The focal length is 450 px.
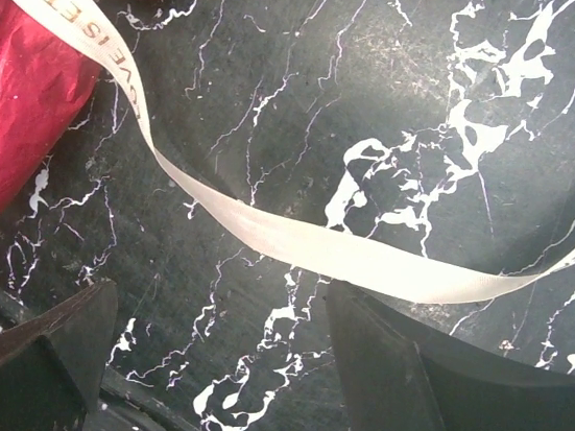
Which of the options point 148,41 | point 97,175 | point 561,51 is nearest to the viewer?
point 561,51

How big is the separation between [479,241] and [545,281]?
37mm

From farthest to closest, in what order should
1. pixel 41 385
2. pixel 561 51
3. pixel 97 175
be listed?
1. pixel 97 175
2. pixel 561 51
3. pixel 41 385

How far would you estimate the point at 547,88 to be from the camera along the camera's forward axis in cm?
22.1

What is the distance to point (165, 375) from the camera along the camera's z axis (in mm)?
285

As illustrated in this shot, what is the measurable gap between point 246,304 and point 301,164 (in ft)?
0.288

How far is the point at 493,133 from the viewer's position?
0.748ft

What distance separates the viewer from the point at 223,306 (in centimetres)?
26.8

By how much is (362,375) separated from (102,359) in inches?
2.87

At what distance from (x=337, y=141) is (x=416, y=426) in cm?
17.3

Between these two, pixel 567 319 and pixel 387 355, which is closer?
pixel 387 355

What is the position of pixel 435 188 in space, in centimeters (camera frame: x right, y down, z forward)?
(7.2, -1.3, 23.7)

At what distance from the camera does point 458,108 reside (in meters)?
0.227

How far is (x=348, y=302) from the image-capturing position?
12.4 cm

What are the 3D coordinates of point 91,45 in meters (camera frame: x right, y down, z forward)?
(-0.083, -0.073, 0.185)

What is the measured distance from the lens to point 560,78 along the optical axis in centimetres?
22.0

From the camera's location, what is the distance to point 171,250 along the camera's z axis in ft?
0.869

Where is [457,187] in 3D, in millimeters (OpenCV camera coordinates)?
(82, -14, 235)

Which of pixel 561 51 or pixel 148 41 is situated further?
pixel 148 41

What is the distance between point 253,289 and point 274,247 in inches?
1.15

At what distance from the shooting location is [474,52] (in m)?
0.222

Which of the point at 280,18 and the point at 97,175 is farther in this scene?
the point at 97,175

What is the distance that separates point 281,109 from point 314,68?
2.6 centimetres
